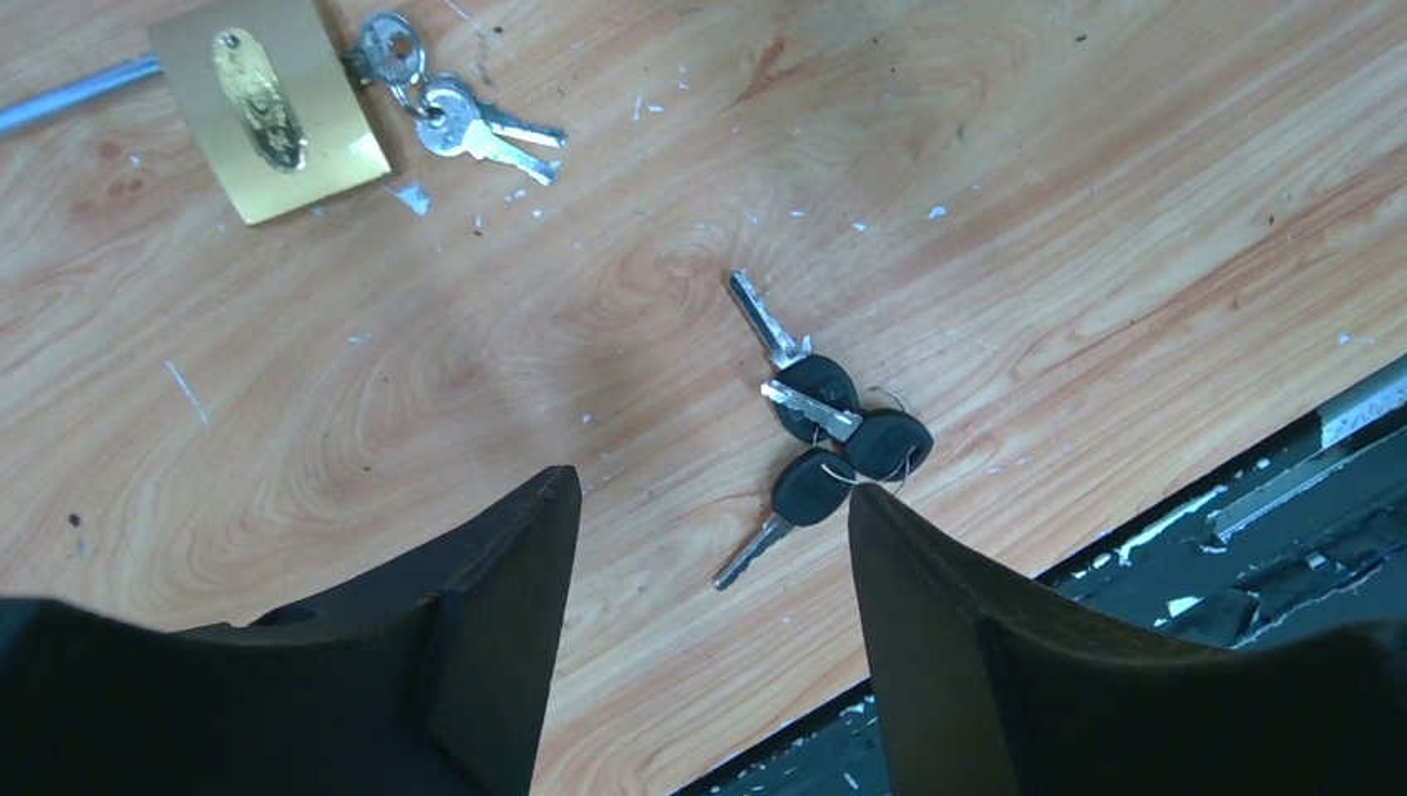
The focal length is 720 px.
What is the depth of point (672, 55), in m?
0.217
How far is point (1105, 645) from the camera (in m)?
0.068
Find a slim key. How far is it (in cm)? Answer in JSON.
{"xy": [813, 373], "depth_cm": 23.5}
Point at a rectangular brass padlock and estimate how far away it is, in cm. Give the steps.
Position in the image: (251, 65)
Endpoints: (196, 133), (344, 66)
Apparent span = sqrt((344 - 196)**2 + (133 - 66)**2) = 162 px
True span ~ 4.4 cm
Depth = focal length * true span / apparent span = 720 * 4.4 / 162 = 19.6 cm
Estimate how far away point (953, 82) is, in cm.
22.7
